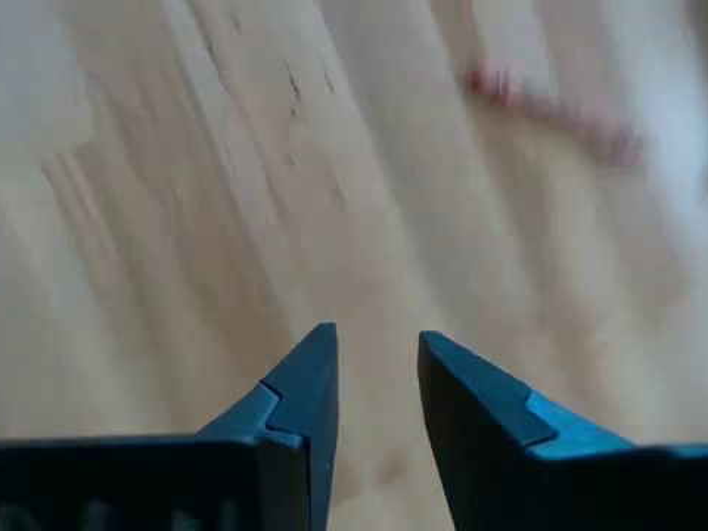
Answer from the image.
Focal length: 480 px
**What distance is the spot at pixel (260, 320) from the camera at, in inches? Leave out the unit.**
7.4

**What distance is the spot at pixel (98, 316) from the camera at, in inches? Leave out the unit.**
6.9

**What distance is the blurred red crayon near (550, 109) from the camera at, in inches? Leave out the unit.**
8.2

